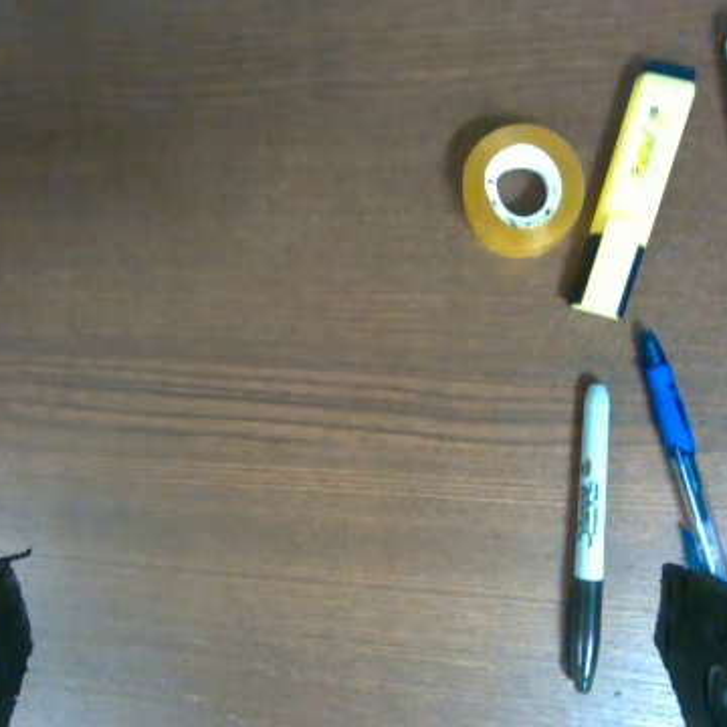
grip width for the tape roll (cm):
5.3
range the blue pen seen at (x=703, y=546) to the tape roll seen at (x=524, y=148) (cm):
19.3
